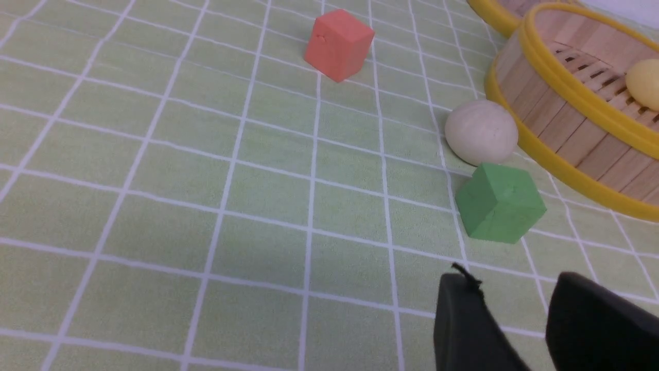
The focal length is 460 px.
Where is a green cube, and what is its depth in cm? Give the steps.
Pixel: (502, 207)
Opposite edges: (468, 234), (528, 173)
Apparent span = √((528 - 468)² + (234 - 173)²) = 86 px
Actual span ≈ 5.4 cm
Distance from the camera = focal length × actual span / apparent span = 460 × 5.4 / 86 = 28.9 cm
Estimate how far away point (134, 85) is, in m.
0.284
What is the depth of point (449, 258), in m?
0.278
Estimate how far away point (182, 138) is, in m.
0.269
